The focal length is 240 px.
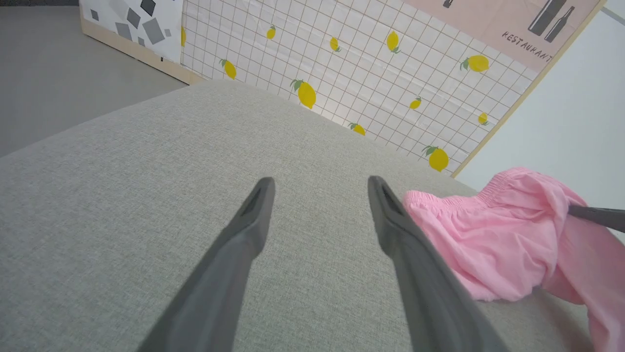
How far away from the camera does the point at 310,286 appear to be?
196 millimetres

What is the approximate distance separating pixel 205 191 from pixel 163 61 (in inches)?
43.67

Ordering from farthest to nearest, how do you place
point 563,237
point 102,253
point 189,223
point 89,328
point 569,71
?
point 569,71 → point 563,237 → point 189,223 → point 102,253 → point 89,328

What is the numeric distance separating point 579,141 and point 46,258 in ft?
4.966

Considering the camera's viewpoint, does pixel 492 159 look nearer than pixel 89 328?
No

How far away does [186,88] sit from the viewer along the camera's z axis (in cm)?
38.9

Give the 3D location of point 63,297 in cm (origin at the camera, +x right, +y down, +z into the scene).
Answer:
(-15.6, 8.3, 14.3)

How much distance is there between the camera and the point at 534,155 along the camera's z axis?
1006 millimetres

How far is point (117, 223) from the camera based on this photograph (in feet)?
0.611

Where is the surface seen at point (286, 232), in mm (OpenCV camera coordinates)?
(-22, 61, 226)

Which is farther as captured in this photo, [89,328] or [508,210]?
[508,210]

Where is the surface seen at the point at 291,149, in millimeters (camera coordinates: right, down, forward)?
(-27, -25, 336)

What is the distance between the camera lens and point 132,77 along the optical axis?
100.2 cm

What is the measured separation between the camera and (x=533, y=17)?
0.669m

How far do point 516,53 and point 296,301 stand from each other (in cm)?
96.3

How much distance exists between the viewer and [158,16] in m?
0.955

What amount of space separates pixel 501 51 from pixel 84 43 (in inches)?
66.89

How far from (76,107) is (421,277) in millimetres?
1097

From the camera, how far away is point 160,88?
100.7 cm

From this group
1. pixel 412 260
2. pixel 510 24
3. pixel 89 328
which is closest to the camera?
pixel 412 260

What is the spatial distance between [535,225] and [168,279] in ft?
1.230

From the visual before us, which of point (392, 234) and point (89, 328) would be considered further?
point (89, 328)

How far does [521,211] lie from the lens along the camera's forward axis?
0.945 feet
